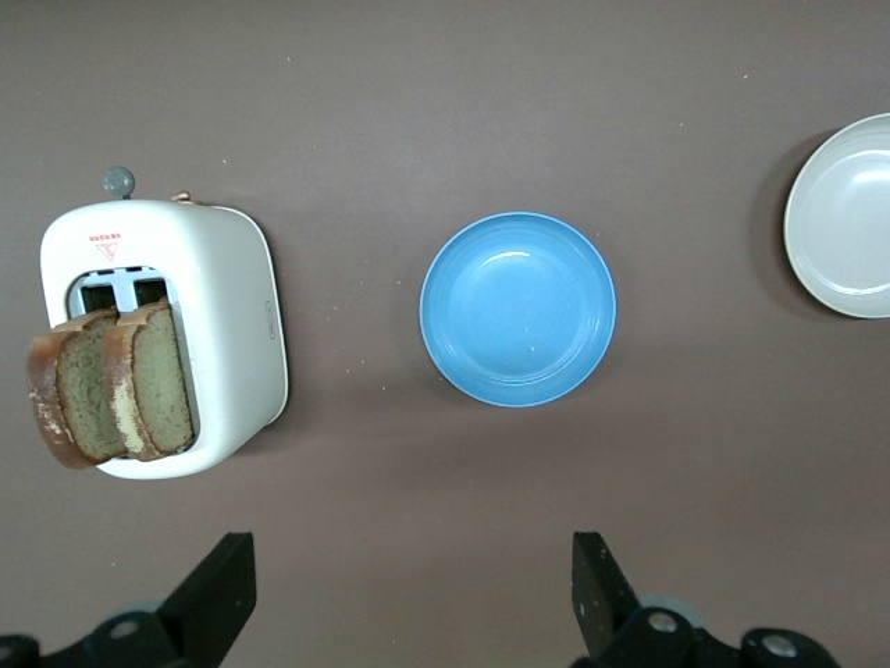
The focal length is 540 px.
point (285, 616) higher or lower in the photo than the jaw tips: lower
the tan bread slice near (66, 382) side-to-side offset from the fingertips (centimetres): left: 25
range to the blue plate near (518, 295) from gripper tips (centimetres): 42
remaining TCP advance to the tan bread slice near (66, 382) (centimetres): 19
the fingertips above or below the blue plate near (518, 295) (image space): below
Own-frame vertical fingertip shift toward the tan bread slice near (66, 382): up
